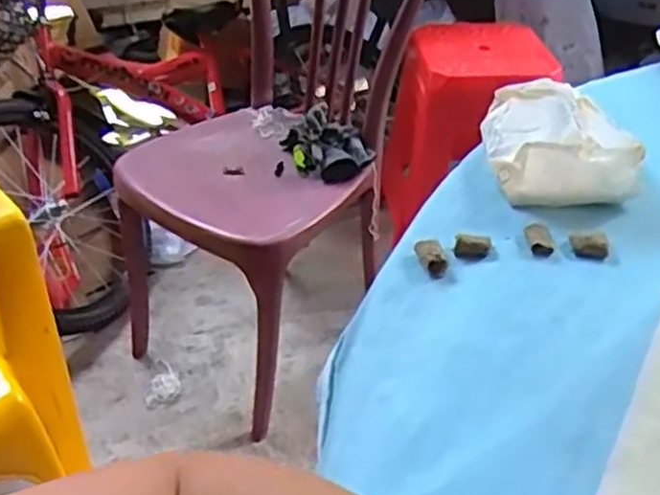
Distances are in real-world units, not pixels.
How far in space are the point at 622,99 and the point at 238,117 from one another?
1.01 meters

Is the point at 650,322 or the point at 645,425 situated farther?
the point at 650,322

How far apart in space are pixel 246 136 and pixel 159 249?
0.55 m

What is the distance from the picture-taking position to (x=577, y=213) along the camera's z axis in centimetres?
53.7

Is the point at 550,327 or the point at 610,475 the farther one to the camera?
the point at 550,327

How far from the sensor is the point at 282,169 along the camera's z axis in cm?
140.9

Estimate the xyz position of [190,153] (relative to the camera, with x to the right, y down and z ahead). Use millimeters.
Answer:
(-260, -176, 1442)

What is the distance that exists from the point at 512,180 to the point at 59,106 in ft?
4.76

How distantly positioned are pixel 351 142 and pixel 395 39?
19.6cm

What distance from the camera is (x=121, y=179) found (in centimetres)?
139.6

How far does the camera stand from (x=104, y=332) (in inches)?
67.02

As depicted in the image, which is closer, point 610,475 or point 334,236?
point 610,475

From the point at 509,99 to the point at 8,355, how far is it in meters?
0.76

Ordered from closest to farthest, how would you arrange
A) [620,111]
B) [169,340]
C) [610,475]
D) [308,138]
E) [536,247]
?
[610,475], [536,247], [620,111], [308,138], [169,340]

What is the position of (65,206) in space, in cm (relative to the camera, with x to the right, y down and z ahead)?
(-57.5, -9.1, 170.5)

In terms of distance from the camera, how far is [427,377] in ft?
1.36

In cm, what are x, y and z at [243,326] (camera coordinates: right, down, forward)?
(-19.3, 17.7, 174.3)

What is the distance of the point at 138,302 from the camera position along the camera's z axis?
5.809ft

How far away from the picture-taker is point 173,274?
74.07 inches

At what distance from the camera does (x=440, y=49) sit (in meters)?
1.69

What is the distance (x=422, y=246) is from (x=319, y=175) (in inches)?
34.89

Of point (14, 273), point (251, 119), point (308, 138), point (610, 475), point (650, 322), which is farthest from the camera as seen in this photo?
point (251, 119)

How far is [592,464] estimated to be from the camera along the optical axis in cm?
36.7
